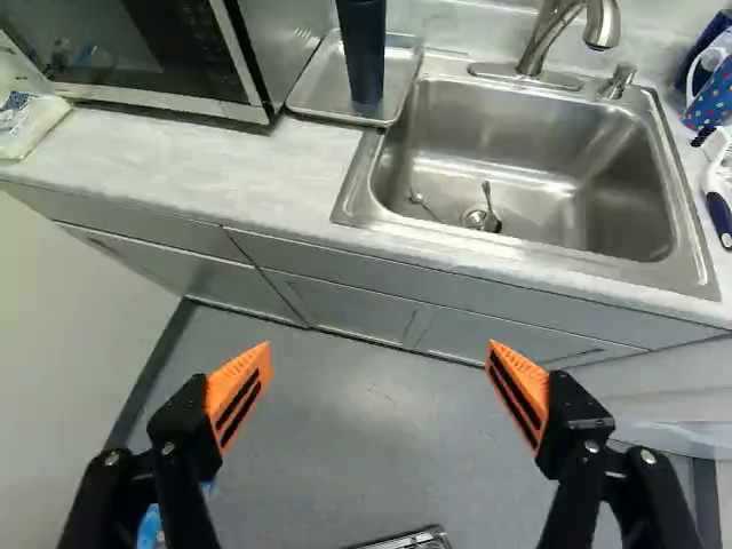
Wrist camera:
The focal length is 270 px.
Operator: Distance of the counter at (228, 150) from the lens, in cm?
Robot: about 53.8 centimeters
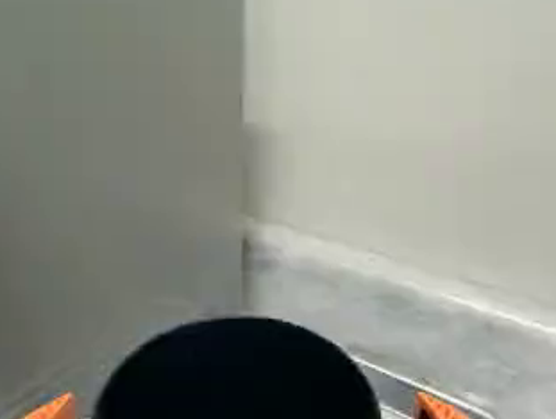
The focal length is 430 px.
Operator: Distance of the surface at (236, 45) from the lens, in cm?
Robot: about 30.0 centimeters
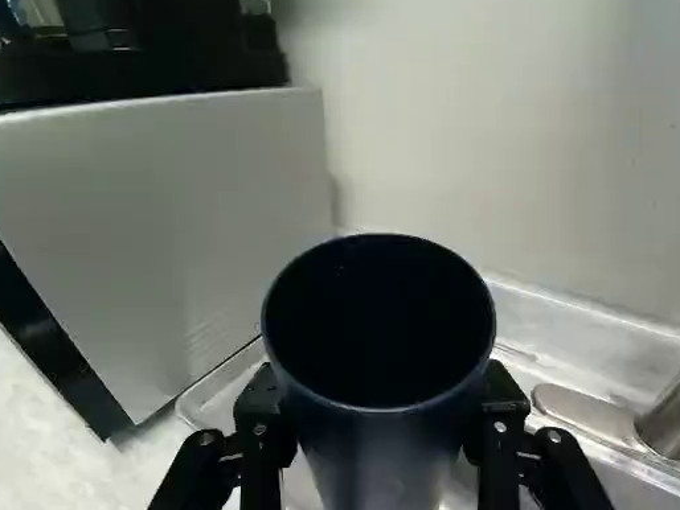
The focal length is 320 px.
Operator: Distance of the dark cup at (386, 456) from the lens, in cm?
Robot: about 9.0 centimeters
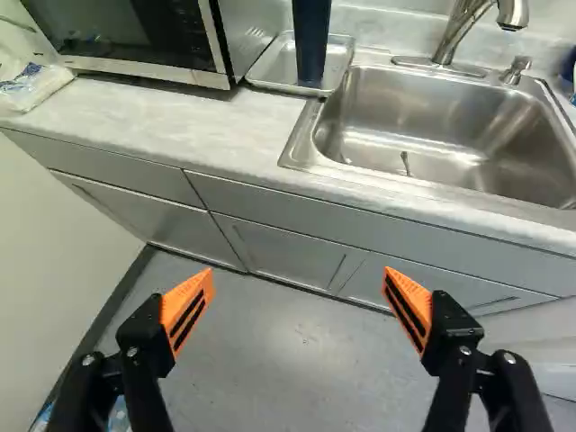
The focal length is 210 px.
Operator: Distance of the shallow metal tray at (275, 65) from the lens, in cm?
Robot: about 62.0 centimeters
